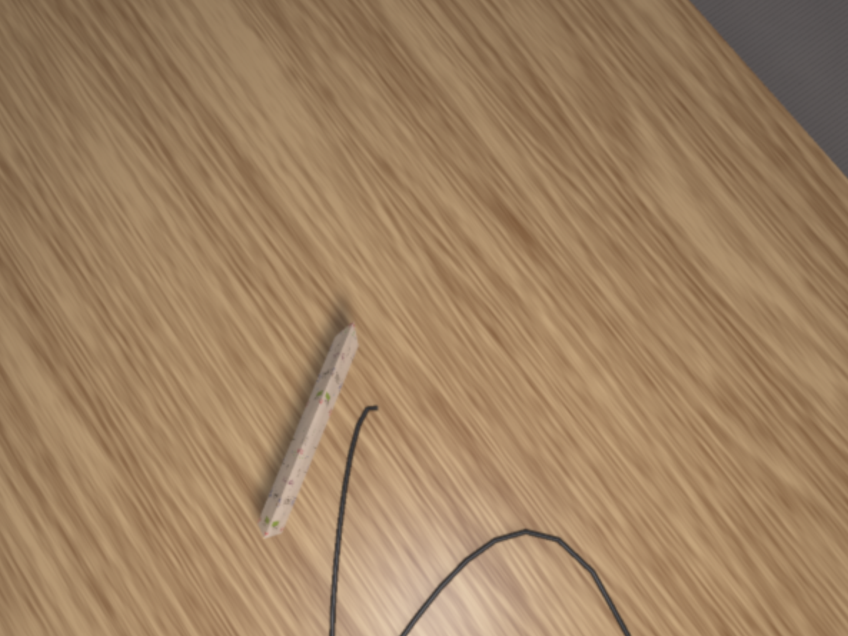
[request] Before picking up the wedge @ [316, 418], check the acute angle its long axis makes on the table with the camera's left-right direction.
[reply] 69 degrees.
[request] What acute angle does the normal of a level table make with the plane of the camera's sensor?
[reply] 76 degrees.
